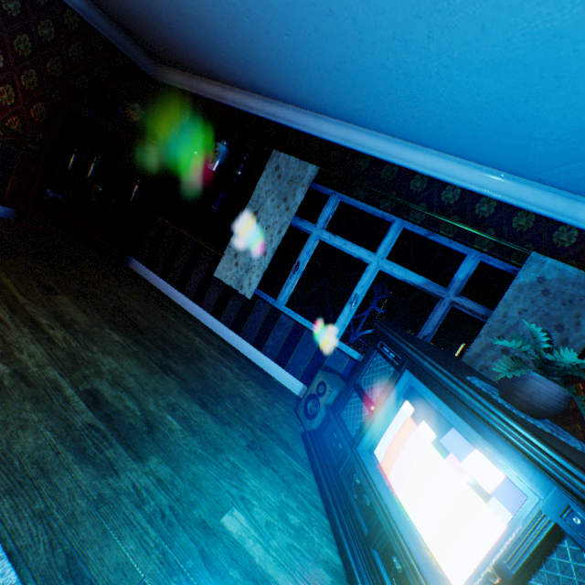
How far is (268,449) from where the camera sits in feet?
8.28

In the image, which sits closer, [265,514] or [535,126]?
[265,514]

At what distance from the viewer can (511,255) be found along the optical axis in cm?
289

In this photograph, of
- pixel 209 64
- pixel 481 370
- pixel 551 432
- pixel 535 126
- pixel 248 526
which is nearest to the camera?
pixel 551 432

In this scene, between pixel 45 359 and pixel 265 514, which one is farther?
pixel 45 359

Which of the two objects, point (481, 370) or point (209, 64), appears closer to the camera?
point (481, 370)

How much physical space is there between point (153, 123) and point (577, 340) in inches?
251

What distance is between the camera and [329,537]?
2010 millimetres

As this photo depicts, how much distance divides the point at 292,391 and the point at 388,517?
1.97 meters

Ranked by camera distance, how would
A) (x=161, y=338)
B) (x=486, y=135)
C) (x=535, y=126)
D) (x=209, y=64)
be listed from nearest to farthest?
1. (x=535, y=126)
2. (x=486, y=135)
3. (x=161, y=338)
4. (x=209, y=64)

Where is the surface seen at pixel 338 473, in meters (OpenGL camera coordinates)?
(0.38, -1.49, -2.40)

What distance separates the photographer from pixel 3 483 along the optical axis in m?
1.41

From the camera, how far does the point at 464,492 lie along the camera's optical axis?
1584 millimetres

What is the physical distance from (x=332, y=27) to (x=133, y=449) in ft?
10.8

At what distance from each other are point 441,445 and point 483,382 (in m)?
0.63

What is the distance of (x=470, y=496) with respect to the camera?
5.11 ft

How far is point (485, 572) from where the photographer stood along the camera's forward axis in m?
1.28

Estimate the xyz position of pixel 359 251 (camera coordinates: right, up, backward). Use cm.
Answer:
(82, 50, -358)

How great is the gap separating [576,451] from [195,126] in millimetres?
5486

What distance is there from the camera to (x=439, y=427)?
1.87 metres

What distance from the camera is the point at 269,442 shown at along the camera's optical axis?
103 inches

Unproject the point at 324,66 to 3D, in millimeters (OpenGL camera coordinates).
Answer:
(297, 2074, -2682)

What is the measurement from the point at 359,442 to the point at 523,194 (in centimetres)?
279
